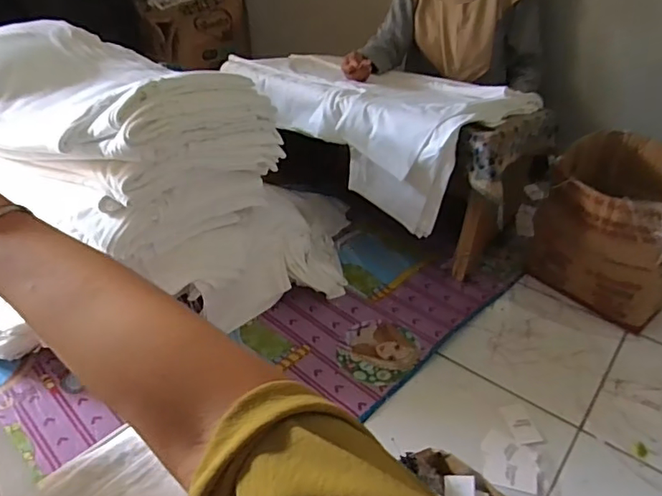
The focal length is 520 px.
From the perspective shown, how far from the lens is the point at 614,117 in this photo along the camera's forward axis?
1647 millimetres

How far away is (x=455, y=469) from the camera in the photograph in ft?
2.396

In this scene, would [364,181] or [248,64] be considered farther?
[248,64]

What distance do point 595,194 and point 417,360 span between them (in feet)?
1.509

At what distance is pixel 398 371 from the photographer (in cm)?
95.8

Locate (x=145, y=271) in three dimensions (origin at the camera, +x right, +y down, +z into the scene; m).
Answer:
(-0.325, 0.041, 0.930)

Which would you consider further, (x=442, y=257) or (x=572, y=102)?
(x=572, y=102)

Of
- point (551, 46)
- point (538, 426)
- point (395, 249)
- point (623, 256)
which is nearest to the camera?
point (538, 426)

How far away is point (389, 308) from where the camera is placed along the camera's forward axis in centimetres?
109.2

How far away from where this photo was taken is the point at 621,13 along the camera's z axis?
1.452 meters

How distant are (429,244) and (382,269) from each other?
6.39 inches

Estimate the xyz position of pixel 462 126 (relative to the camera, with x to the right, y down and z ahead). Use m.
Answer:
(0.252, -0.232, 0.972)

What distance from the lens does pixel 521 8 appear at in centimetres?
145.8

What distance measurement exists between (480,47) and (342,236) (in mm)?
693

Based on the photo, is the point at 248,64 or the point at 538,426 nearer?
the point at 538,426

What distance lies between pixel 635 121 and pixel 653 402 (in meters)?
1.042

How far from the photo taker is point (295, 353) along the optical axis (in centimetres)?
100.6

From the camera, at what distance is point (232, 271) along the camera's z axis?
3.281 feet

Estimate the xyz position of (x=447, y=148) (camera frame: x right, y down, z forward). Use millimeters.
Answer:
(225, -191, 978)

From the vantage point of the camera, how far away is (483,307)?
1.102 metres

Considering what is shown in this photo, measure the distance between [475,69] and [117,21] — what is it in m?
1.449

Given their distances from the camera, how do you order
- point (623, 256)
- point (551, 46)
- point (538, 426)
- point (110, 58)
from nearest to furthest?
point (538, 426), point (623, 256), point (110, 58), point (551, 46)
